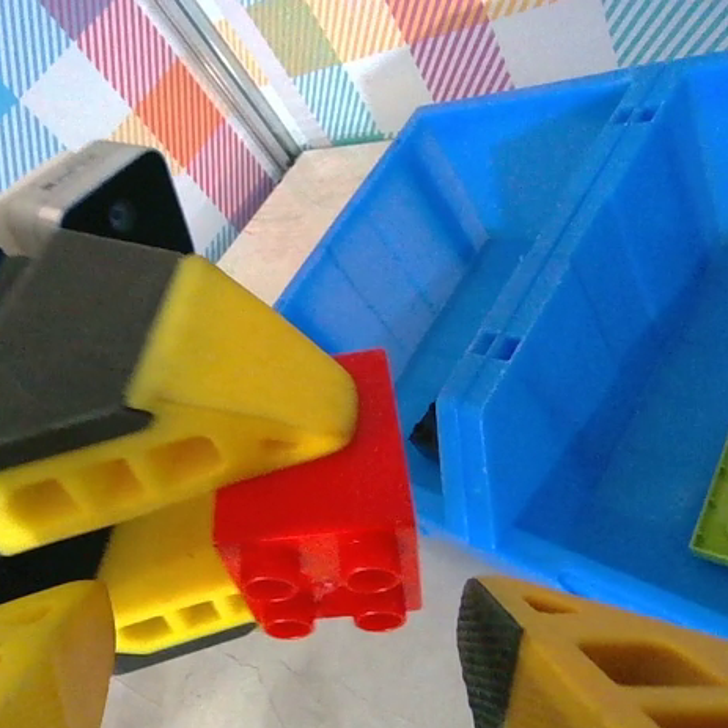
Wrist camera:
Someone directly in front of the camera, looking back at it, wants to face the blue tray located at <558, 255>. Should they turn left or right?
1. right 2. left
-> 2
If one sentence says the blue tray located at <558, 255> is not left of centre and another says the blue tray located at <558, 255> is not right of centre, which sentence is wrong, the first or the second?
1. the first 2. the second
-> 2
